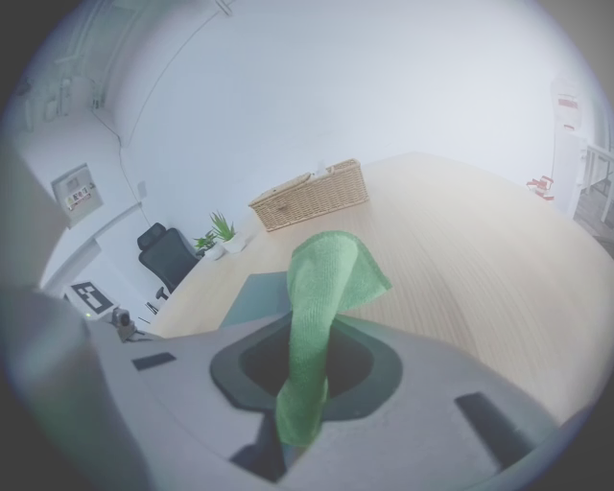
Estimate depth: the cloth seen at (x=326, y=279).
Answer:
Around 0.093 metres
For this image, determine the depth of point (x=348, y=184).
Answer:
Around 0.305 metres
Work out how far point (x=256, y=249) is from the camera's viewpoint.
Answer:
Around 0.363 metres
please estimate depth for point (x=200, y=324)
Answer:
Around 0.209 metres
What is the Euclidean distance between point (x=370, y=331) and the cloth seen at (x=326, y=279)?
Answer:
Around 0.041 metres
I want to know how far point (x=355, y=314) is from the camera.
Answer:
Around 0.135 metres
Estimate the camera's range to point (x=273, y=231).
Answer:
Around 0.410 metres
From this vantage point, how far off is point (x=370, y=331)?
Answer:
Around 0.067 metres
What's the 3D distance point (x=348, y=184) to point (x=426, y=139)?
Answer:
Around 0.687 metres
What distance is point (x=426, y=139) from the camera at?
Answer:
Around 0.525 metres
